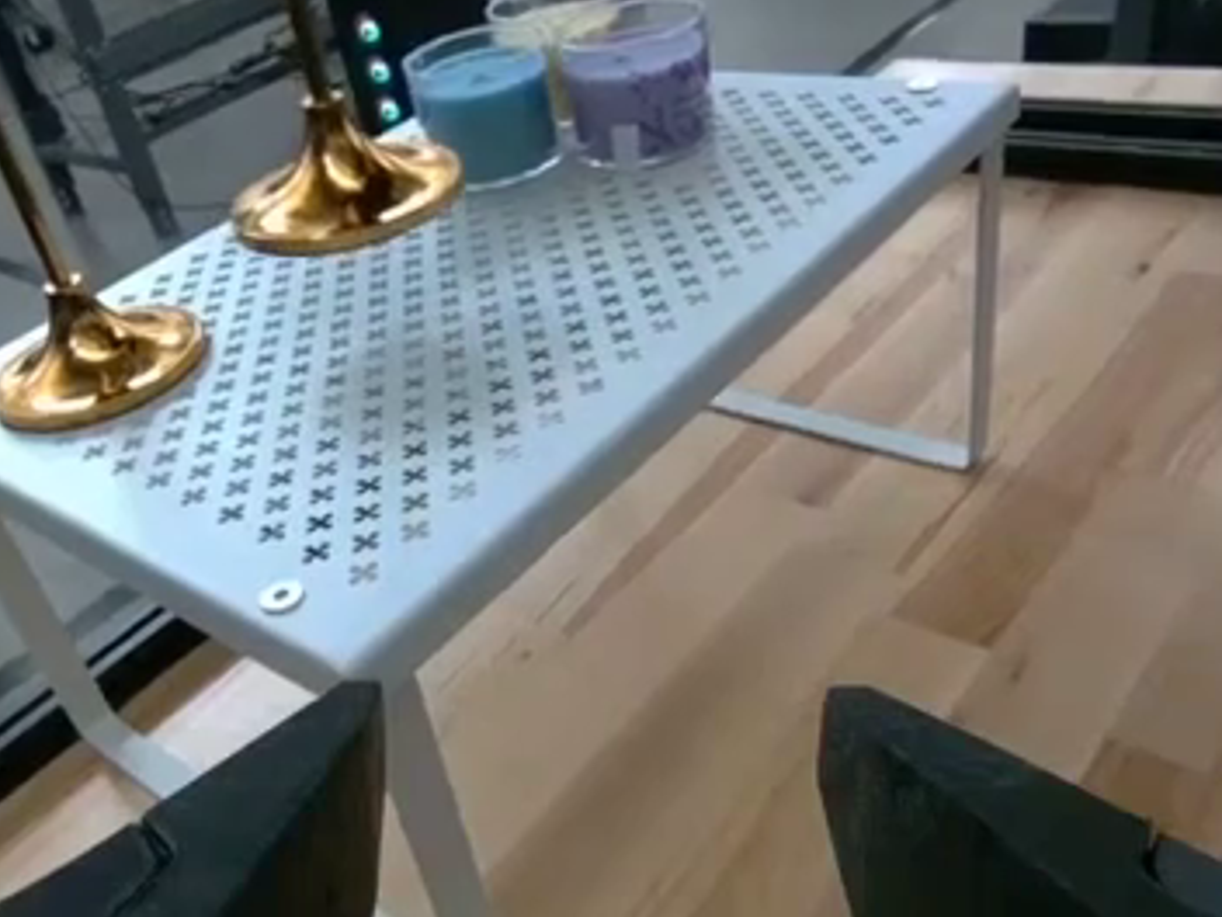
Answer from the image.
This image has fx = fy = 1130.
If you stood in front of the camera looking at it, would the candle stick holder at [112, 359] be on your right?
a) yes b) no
a
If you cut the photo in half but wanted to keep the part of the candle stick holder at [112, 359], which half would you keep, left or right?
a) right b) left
b
